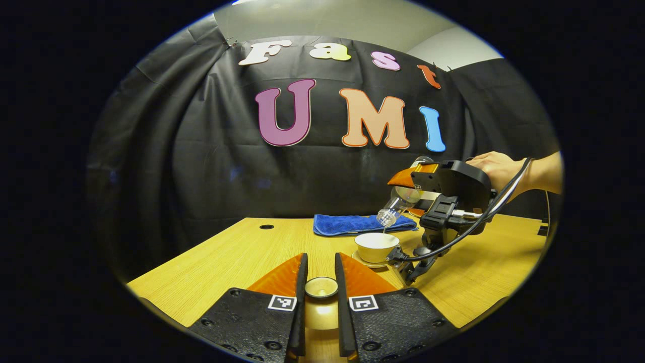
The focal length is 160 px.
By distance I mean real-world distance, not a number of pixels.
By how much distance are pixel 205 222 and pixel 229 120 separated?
0.54 m

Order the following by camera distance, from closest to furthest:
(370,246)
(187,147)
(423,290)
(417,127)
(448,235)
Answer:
(448,235)
(423,290)
(370,246)
(187,147)
(417,127)

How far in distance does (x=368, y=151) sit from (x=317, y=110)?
0.30m

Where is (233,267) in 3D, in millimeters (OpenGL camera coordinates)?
(-174, -184, -243)

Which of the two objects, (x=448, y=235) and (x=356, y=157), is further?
(x=356, y=157)

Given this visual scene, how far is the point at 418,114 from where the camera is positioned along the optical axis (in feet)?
2.21

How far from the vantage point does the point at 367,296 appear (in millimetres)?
68

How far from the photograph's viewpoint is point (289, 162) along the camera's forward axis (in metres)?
0.66

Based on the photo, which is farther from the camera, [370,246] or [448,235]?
[370,246]

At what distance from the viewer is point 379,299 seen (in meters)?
0.06

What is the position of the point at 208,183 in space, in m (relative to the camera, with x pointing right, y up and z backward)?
(-0.493, 0.011, -0.581)

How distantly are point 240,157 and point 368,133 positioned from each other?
1.881ft

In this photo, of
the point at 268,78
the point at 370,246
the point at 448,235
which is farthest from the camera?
the point at 268,78

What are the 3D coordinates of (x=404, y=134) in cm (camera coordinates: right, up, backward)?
(39.7, 27.9, -66.7)

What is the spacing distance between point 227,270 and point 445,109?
51.30 inches

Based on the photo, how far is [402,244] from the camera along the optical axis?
0.36 meters

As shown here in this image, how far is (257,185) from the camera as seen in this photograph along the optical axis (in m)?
0.66

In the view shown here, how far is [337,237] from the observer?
46.6 cm

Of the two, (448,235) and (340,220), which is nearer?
(448,235)

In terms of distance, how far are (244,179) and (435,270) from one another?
745 millimetres

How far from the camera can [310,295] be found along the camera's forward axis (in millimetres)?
88

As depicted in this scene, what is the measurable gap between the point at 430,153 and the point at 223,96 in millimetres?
1100

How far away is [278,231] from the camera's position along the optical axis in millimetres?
516
